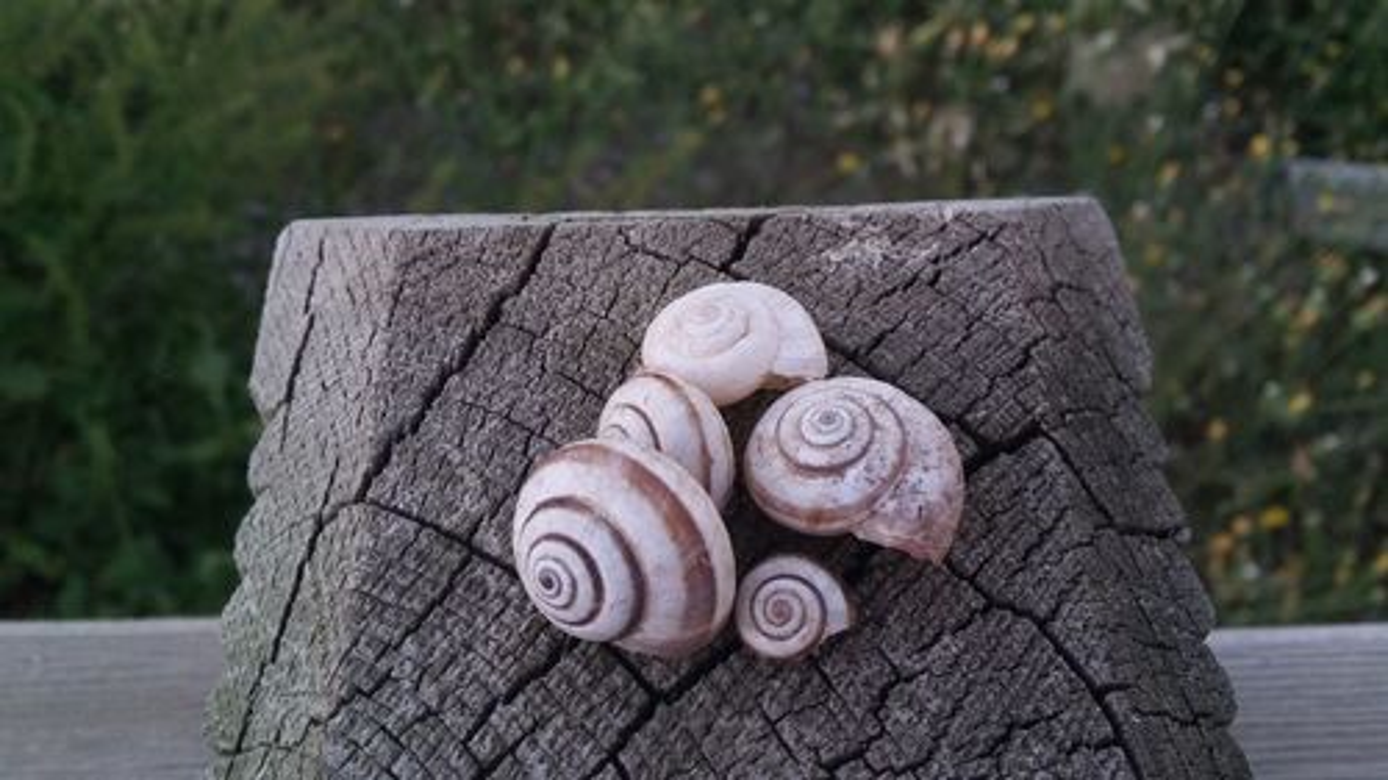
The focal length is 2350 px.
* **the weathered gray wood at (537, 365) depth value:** 210mm.
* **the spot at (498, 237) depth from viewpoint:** 213mm.
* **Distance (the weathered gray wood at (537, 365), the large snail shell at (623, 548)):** 25mm.
